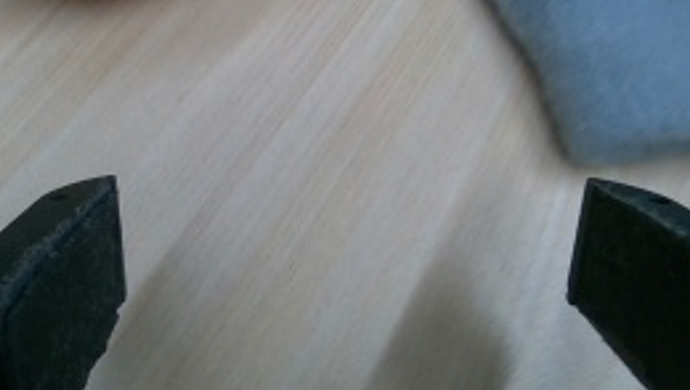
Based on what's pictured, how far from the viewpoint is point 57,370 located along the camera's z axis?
69mm

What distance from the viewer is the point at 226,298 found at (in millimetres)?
112

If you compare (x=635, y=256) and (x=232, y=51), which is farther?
(x=232, y=51)

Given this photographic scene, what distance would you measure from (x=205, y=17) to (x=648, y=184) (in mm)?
112

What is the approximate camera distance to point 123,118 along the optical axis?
123mm

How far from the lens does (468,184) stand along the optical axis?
0.131 metres

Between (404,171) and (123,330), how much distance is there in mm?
67

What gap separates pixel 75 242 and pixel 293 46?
0.081m

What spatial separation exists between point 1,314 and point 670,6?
154 millimetres

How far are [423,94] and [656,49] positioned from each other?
0.053 m

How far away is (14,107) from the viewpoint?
119 mm

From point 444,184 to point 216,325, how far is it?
2.27 inches

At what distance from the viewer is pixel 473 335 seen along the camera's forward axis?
0.119 m

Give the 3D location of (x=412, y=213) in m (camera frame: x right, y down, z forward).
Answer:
(0.014, 0.004, 0.126)

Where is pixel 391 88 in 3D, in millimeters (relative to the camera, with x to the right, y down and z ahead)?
(11, -25, 138)

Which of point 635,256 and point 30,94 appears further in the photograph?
point 30,94

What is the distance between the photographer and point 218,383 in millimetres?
106

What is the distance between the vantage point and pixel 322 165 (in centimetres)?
12.7

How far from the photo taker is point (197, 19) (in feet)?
0.446

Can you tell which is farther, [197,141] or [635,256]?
[197,141]

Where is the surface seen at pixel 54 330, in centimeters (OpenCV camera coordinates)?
(-3.6, 1.7, 6.8)
